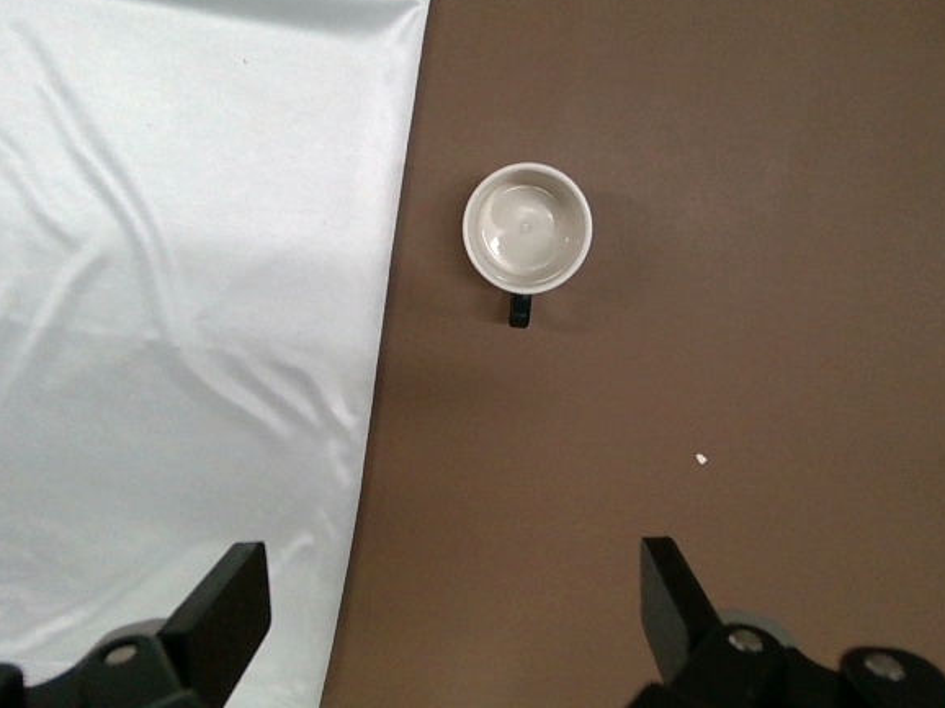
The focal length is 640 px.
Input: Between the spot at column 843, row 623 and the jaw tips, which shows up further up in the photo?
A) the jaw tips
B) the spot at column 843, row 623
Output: A)
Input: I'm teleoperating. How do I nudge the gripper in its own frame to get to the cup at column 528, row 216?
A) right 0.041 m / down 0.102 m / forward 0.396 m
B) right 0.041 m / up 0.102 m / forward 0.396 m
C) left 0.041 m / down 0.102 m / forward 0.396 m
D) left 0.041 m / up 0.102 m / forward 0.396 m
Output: B)
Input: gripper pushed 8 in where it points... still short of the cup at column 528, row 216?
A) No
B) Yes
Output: B)
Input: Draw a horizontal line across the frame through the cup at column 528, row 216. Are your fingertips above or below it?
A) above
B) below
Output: B)
